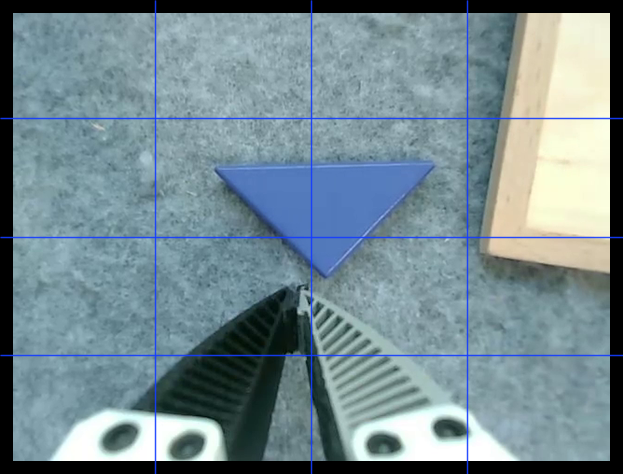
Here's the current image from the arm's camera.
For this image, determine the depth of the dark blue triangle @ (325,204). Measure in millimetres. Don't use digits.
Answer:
one hundred sixteen millimetres
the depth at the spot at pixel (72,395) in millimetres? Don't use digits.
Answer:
one hundred twenty-nine millimetres
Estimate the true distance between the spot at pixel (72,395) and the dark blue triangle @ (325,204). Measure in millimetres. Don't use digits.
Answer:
ninety-seven millimetres
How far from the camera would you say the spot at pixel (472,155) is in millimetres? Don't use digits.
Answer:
one hundred twenty-five millimetres
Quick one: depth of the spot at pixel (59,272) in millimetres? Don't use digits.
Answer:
one hundred thirty millimetres
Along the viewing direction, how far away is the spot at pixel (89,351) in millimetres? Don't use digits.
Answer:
one hundred twenty-nine millimetres
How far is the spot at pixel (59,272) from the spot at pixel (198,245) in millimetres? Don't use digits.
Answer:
forty-four millimetres
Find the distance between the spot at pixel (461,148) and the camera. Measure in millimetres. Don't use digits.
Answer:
one hundred twenty-six millimetres
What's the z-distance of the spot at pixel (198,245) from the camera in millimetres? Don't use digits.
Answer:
one hundred twenty-eight millimetres
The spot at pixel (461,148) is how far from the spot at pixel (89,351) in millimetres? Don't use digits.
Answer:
one hundred twenty-eight millimetres
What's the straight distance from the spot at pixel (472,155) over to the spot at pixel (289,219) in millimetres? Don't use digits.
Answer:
fifty-eight millimetres
